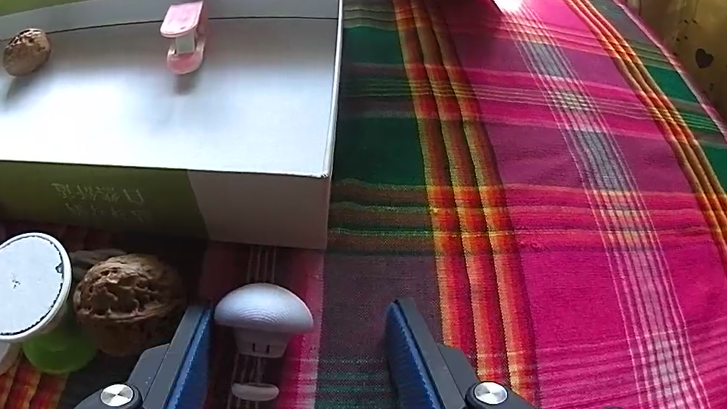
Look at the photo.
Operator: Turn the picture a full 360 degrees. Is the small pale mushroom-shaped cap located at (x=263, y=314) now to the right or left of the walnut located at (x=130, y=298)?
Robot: Right.
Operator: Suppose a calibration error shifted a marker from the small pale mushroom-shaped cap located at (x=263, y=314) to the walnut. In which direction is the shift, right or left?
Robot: Left.
